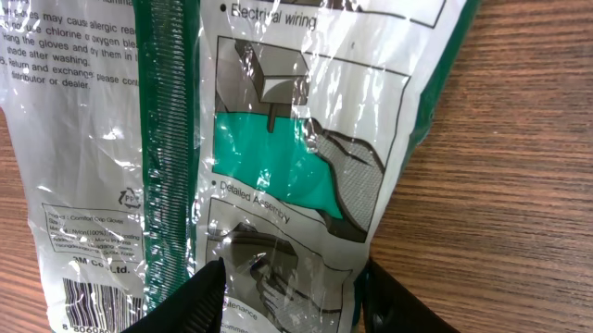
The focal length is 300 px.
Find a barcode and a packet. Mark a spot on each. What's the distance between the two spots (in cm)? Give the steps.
Barcode: at (104, 309), depth ~ 12.0 cm
Packet: at (69, 55), depth ~ 8.7 cm
Offset in the image plane ~ 9.1 cm
Depth offset = 12.0 - 8.7 = 3.3 cm
Total distance = sqrt(offset in the image plane**2 + depth offset**2) = sqrt(9.1**2 + 3.3**2) = 9.7 cm
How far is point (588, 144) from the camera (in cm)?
6.6
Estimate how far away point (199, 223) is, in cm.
9.7
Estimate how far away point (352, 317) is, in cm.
9.1
